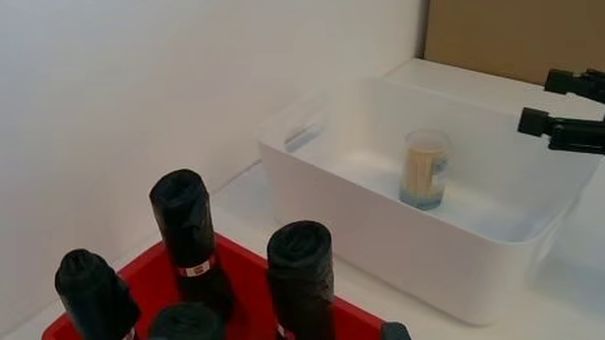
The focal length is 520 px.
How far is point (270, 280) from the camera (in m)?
0.342
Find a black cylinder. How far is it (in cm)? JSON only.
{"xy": [104, 313], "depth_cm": 35.3}
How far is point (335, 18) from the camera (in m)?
0.750
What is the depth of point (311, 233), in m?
0.350
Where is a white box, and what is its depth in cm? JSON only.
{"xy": [468, 254], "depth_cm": 41.6}
